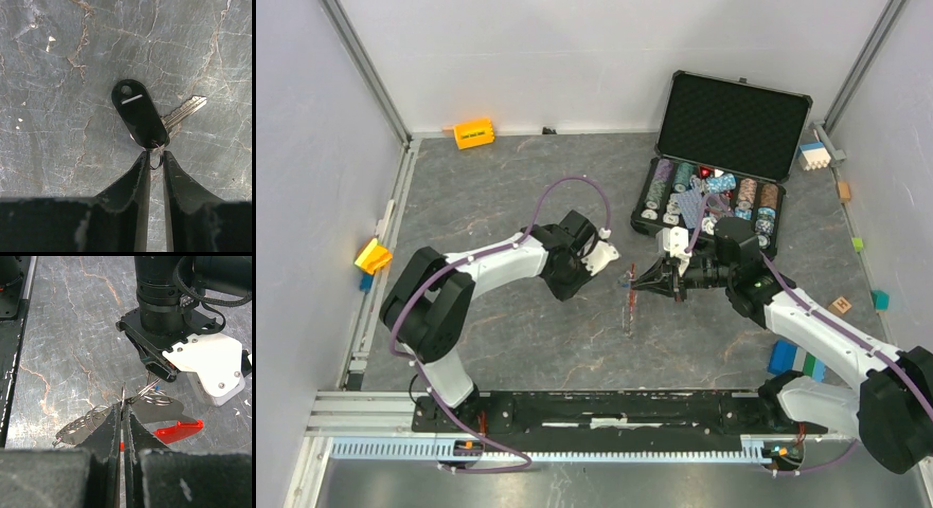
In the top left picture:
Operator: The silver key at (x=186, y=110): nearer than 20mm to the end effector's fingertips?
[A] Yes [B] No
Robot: B
